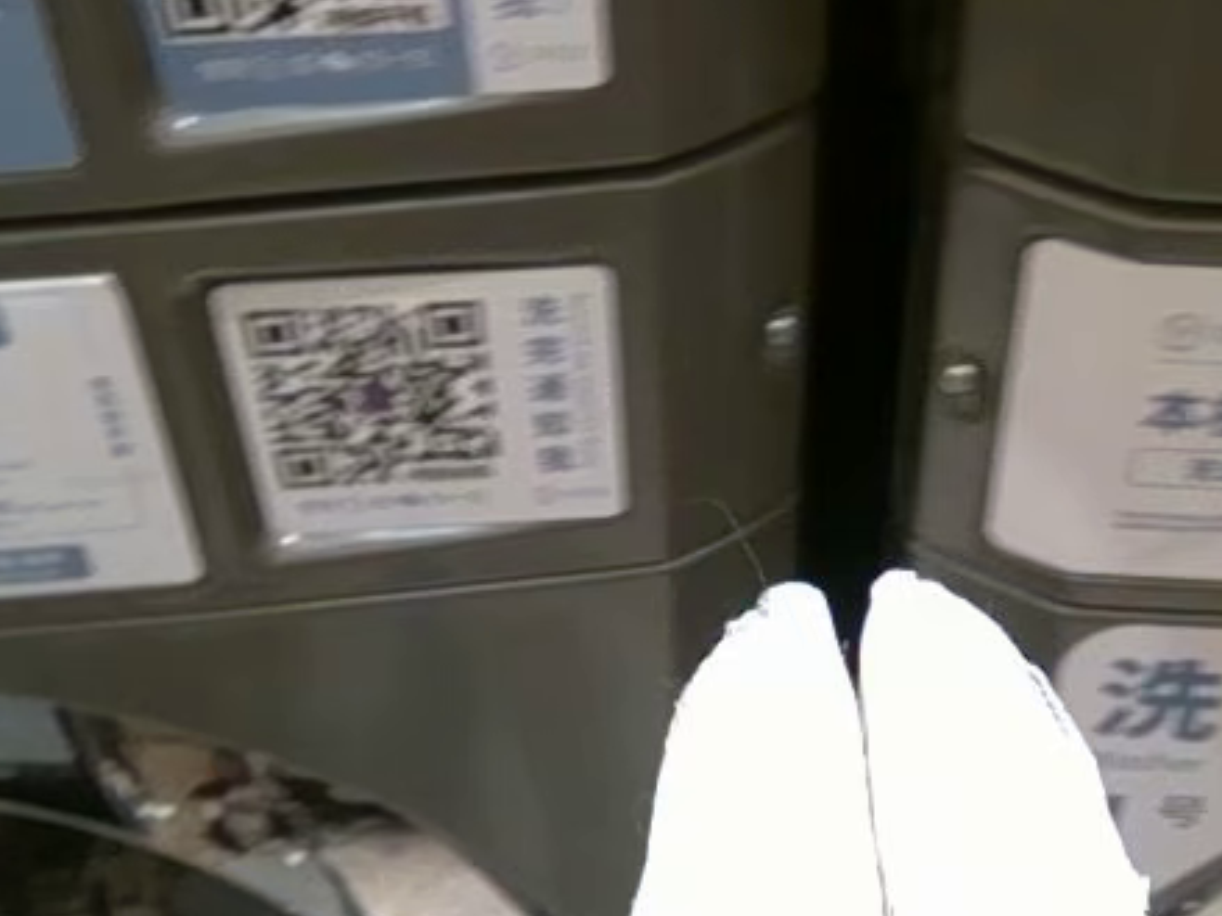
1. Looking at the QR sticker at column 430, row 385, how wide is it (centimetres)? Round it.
10 cm
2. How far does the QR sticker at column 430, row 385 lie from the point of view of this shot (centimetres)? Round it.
Around 48 cm.
